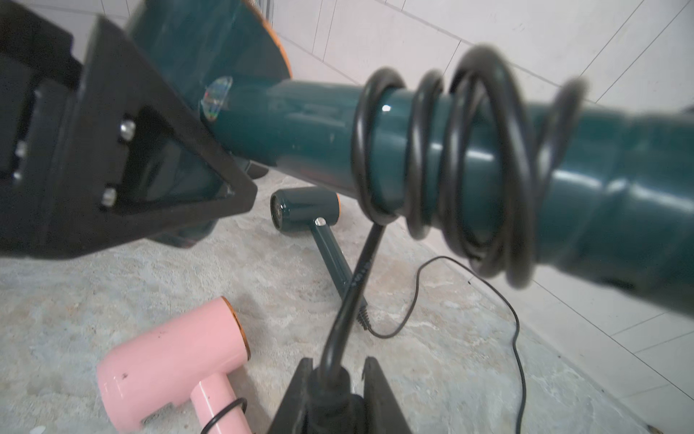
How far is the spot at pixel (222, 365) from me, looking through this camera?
239 mm
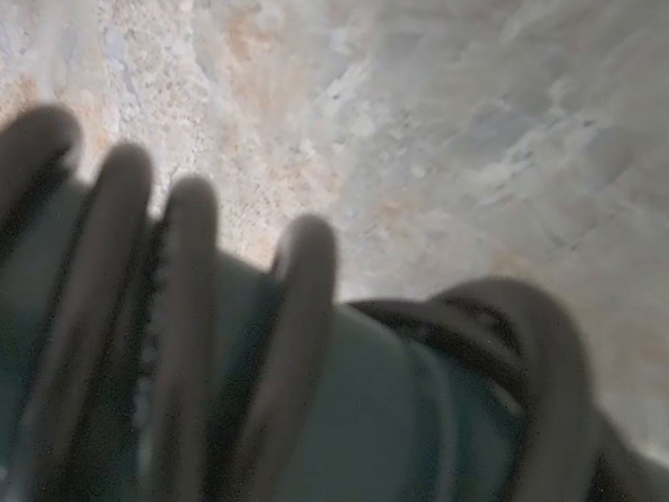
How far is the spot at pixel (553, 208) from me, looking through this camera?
118 mm
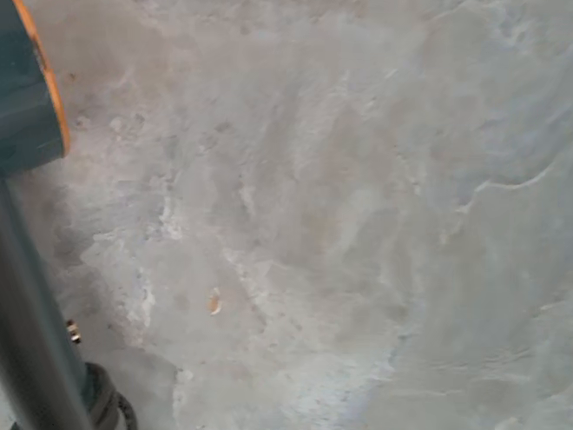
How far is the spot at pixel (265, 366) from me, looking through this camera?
298 mm
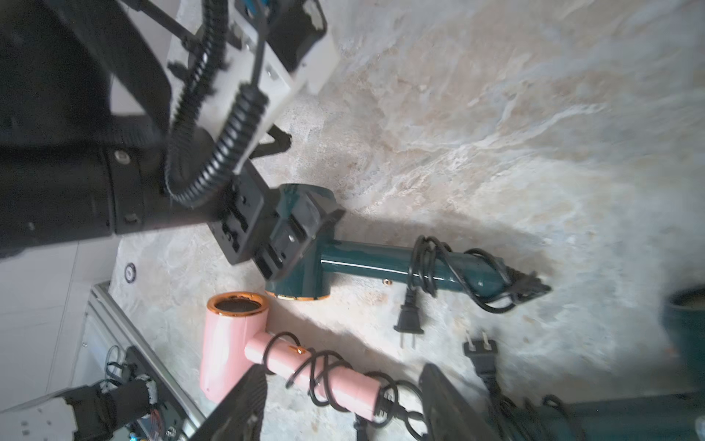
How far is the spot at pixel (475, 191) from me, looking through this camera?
244 mm
